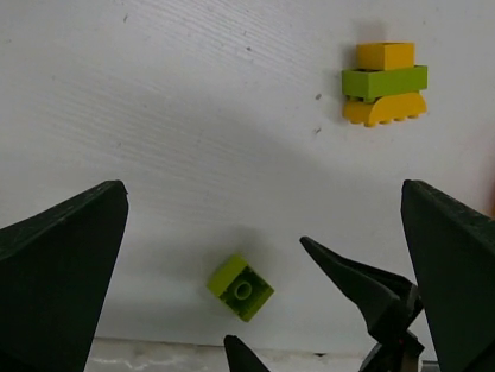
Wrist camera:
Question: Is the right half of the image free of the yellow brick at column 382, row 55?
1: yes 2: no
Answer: 2

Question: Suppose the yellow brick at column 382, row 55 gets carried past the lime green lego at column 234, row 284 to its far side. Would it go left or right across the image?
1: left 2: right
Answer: 1

